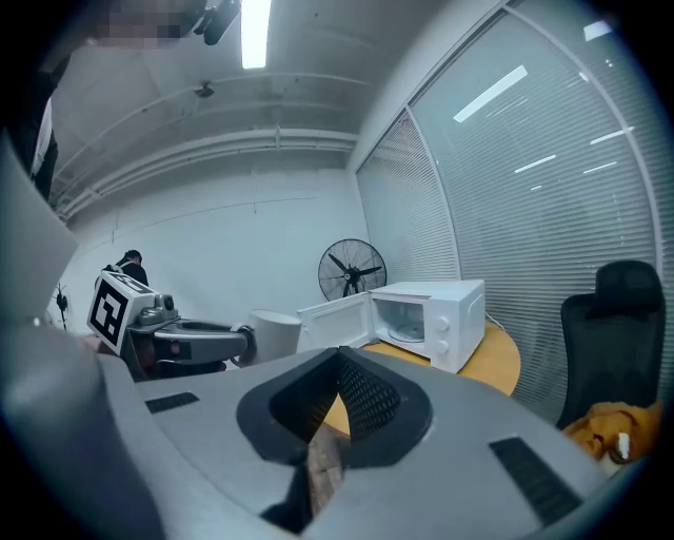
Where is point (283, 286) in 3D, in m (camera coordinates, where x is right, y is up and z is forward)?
(-0.639, -0.197, 1.806)

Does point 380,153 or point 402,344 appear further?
point 380,153

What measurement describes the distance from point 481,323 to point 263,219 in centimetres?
215.3

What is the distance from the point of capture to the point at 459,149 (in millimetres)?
700

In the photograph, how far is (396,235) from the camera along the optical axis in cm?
146.3

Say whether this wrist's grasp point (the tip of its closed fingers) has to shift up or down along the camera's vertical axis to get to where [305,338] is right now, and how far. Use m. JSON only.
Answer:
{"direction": "down", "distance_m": 0.208}

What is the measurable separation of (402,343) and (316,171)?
90.80 inches

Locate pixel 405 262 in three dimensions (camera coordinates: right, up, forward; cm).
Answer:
(61.9, 6.8, 139.4)

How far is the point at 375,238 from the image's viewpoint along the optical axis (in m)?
1.806

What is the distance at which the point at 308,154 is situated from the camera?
6.702 feet

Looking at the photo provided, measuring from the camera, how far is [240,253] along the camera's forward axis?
1.707 m

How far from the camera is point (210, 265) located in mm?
1592

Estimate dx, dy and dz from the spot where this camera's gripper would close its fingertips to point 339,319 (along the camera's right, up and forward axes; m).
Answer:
(0.012, -0.159, 0.559)

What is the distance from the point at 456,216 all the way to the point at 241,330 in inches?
47.11

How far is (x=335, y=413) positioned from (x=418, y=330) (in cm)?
50.7

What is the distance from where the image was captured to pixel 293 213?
6.272 ft

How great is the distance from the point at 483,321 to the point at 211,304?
2348 mm

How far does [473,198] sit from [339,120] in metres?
2.183

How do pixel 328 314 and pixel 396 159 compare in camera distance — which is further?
pixel 396 159

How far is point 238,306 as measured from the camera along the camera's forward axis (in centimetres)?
165.0

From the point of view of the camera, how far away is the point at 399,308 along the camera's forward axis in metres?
0.858

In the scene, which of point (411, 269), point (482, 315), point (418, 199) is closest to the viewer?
point (482, 315)

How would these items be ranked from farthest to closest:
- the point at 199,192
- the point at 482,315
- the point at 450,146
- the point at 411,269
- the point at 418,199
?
the point at 199,192
the point at 411,269
the point at 418,199
the point at 450,146
the point at 482,315

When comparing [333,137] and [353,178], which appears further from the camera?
[353,178]

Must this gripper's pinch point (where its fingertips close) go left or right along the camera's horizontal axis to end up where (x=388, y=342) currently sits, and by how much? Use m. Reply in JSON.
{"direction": "right", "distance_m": 0.235}

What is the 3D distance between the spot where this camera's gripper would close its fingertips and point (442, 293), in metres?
0.502

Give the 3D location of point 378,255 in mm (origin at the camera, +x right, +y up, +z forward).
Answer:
(389, 133, 1513)
